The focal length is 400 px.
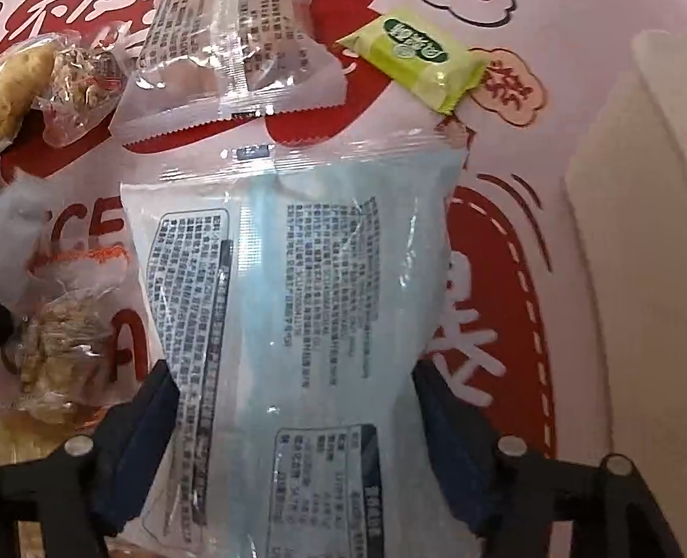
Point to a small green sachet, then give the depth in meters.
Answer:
[415,59], 0.165 meters

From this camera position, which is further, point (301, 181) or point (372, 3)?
point (372, 3)

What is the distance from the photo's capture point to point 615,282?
13.4cm

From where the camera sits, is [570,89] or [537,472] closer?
[537,472]

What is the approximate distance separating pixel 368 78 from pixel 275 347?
14.1 centimetres

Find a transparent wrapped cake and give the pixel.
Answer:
[228, 52]

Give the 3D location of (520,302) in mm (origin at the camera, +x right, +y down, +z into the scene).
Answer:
(73, 10, 154)

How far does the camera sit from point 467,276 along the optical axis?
156 millimetres

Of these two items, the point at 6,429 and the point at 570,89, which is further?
the point at 570,89

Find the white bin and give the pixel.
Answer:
(686, 268)

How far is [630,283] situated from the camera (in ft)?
0.40

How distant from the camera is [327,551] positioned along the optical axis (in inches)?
3.44

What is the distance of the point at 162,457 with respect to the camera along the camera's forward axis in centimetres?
8.8

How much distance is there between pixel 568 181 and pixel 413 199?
0.322 ft

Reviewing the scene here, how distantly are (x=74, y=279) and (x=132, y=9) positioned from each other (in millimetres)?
192

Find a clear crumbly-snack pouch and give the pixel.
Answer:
(65, 340)

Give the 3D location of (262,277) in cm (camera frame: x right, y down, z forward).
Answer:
(-2.3, 0.0, 11.3)

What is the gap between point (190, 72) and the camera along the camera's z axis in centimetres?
13.7

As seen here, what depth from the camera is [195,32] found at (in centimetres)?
13.4

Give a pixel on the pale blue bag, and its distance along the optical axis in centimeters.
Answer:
[294, 281], 11.3 centimeters

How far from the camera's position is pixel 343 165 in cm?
12.2

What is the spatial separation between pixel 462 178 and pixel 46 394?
191mm
